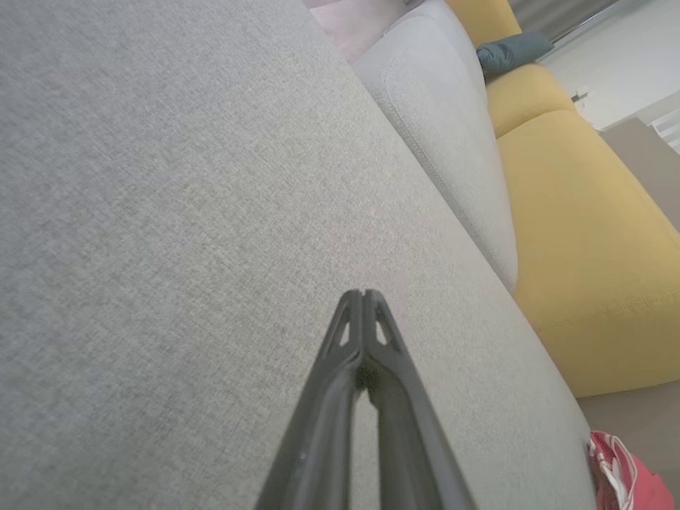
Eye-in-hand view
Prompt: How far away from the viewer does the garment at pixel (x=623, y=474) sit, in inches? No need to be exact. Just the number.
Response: 17

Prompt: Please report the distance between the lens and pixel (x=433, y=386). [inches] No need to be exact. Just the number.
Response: 9

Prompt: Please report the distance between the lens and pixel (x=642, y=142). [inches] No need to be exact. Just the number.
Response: 54

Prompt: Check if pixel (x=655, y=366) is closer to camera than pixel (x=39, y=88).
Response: No.

